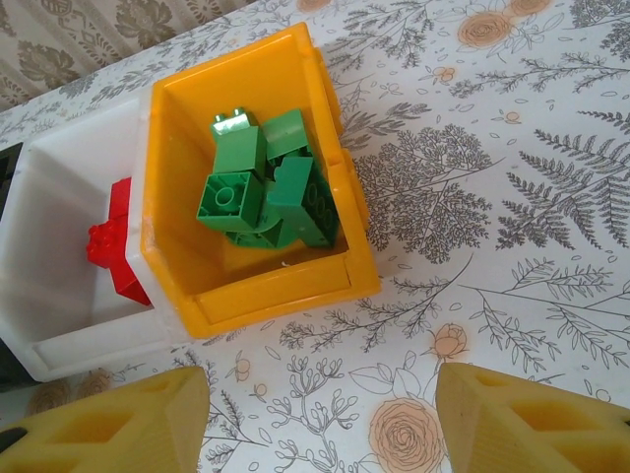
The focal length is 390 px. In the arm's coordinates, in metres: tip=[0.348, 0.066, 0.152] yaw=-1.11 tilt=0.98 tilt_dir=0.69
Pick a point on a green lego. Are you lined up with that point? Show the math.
Green lego: at (300, 197)
Spot straight below the gripper: (403, 417)
Gap right in the image ≈ -0.032 m
Gap up in the image ≈ 0.106 m
Image right, in the arm's axes = (cos(yaw), sin(yaw)) = (cos(-1.11), sin(-1.11)) = (0.445, -0.896)
Image up, in the arm's axes = (-sin(yaw), cos(yaw)) = (0.896, 0.445)
Move = gap right · image right + gap up · image up = -0.032 · (0.445, -0.896) + 0.106 · (0.896, 0.445) = (0.081, 0.076) m
Target = tip + move = (0.348, 0.066) + (0.081, 0.076) = (0.429, 0.142) m
Distance to move = √(0.081² + 0.076²) = 0.111 m
Lined up (within 0.02 m)? 0.111 ≥ 0.02, so no
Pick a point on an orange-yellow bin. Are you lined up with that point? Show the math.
Orange-yellow bin: at (184, 261)
Spot straight below the gripper: (403, 417)
Gap right in the image ≈ -0.112 m
Gap up in the image ≈ 0.087 m
Image right, in the arm's axes = (cos(yaw), sin(yaw)) = (cos(-1.11), sin(-1.11)) = (0.445, -0.896)
Image up, in the arm's axes = (-sin(yaw), cos(yaw)) = (0.896, 0.445)
Move = gap right · image right + gap up · image up = -0.112 · (0.445, -0.896) + 0.087 · (0.896, 0.445) = (0.028, 0.139) m
Target = tip + move = (0.348, 0.066) + (0.028, 0.139) = (0.376, 0.205) m
Distance to move = √(0.028² + 0.139²) = 0.142 m
Lined up (within 0.02 m)? 0.142 ≥ 0.02, so no
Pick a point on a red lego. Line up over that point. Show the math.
Red lego: at (108, 236)
Spot straight below the gripper: (403, 417)
Gap right in the image ≈ -0.208 m
Gap up in the image ≈ 0.134 m
Image right, in the arm's axes = (cos(yaw), sin(yaw)) = (cos(-1.11), sin(-1.11)) = (0.445, -0.896)
Image up, in the arm's axes = (-sin(yaw), cos(yaw)) = (0.896, 0.445)
Move = gap right · image right + gap up · image up = -0.208 · (0.445, -0.896) + 0.134 · (0.896, 0.445) = (0.028, 0.246) m
Target = tip + move = (0.348, 0.066) + (0.028, 0.246) = (0.376, 0.312) m
Distance to move = √(0.028² + 0.246²) = 0.248 m
Already lined up (within 0.02 m)? 0.248 ≥ 0.02, so no
